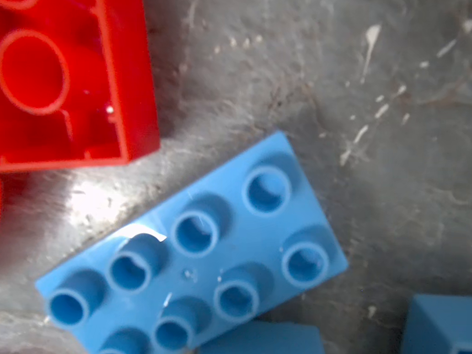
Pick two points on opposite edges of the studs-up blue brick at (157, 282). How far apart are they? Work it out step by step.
Physical size: about 5.8 cm
Edges: (69, 330), (316, 198)
Apparent size = sqrt((316 - 69)^2 + (330 - 198)^2) = 280 px
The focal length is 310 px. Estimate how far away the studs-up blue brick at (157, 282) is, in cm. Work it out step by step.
Depth = focal length * physical size / apparent size = 310 * 5.8 / 280 = 6.4 cm
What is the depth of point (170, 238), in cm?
6.4
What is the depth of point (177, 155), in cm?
8.0
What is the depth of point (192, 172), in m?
0.081
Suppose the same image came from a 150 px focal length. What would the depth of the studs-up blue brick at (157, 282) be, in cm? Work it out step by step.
Depth = focal length * physical size / apparent size = 150 * 5.8 / 280 = 3.1 cm
